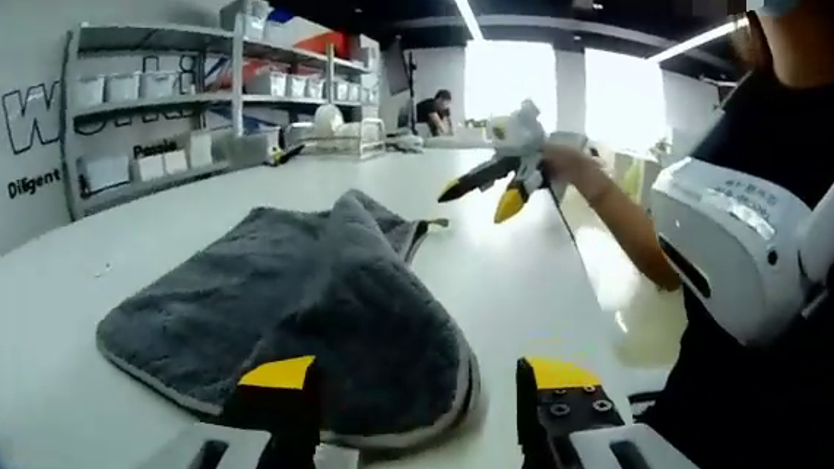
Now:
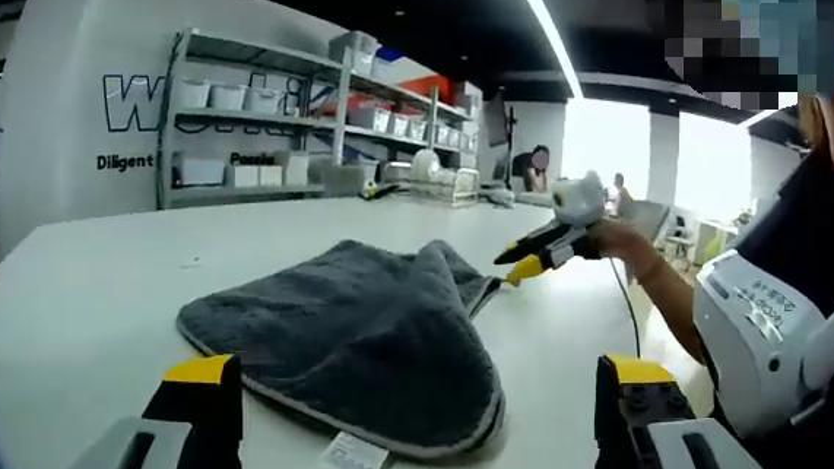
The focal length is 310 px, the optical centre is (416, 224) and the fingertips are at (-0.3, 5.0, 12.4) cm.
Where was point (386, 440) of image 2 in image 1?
[351, 437]
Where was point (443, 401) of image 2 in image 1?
[403, 372]
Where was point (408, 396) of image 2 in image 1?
[361, 376]
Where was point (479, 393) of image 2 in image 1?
[444, 354]
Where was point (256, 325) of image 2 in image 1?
[174, 324]
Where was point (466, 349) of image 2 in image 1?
[413, 303]
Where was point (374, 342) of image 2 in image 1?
[306, 315]
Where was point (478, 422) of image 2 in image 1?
[454, 390]
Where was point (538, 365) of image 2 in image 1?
[493, 307]
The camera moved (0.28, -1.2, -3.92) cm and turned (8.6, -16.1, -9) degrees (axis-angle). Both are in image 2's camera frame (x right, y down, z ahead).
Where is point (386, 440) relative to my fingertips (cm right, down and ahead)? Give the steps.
In image 1: (351, 437)
Lens distortion: too large to triangulate
Estimated depth: about 14.9 cm
Right of the camera: about -1.7 cm
Down from the camera: about 12.6 cm
From the fingertips = (right, down, depth) - fingertips = (-1.7, 12.6, 14.9) - (-0.3, 5.0, 12.4) = (-1.4, 7.6, 2.5) cm
Between the fingers? no
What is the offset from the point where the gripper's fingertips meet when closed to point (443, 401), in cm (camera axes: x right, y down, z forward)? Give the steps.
In image 1: (403, 372)
Lens distortion: too large to triangulate
Estimated depth: about 18.1 cm
Right of the camera: about 1.8 cm
Down from the camera: about 11.7 cm
From the fingertips = (right, down, depth) - fingertips = (1.8, 11.7, 18.1) - (-0.3, 5.0, 12.4) = (2.1, 6.7, 5.7) cm
Between the fingers? no
